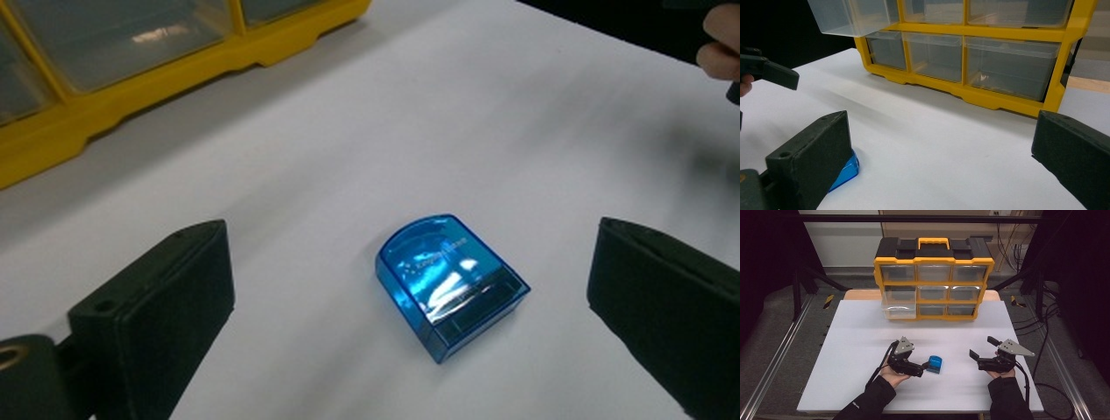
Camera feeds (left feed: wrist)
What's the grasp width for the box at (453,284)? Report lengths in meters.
Around 0.051 meters

